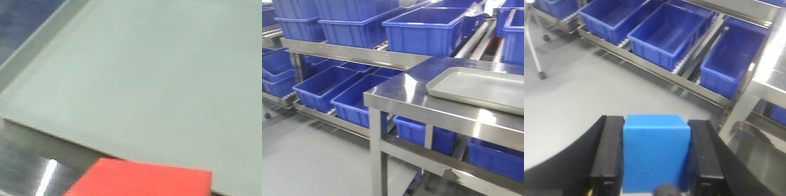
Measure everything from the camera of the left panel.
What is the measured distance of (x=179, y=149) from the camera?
13.85 inches

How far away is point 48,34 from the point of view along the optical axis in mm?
480

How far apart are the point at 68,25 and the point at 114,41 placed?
0.203 ft

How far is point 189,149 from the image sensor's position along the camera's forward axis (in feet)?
1.149

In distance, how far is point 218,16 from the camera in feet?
1.436

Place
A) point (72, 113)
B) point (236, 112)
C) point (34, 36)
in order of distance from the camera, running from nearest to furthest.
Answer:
point (236, 112)
point (72, 113)
point (34, 36)

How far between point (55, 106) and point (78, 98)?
2.1 centimetres

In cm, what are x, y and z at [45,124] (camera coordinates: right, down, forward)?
(-7.1, 2.2, 40.6)

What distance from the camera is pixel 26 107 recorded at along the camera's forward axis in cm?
42.5

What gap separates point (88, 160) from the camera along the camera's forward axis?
36.2cm

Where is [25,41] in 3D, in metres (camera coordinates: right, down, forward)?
(-0.099, -0.054, 0.464)

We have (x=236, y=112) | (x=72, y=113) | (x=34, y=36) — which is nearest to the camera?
(x=236, y=112)

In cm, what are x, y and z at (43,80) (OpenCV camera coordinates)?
(-7.9, -1.6, 44.2)

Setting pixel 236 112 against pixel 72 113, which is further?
pixel 72 113

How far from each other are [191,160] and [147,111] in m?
0.062

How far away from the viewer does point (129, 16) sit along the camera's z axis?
1.559ft

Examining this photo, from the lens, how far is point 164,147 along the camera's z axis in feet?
1.174

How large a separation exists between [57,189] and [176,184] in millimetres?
236

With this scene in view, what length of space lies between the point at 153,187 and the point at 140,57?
31.6 centimetres

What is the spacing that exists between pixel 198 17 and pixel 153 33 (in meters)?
0.043

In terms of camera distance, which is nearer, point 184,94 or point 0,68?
point 184,94

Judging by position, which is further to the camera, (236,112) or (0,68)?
(0,68)

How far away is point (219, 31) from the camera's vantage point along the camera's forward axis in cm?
42.4
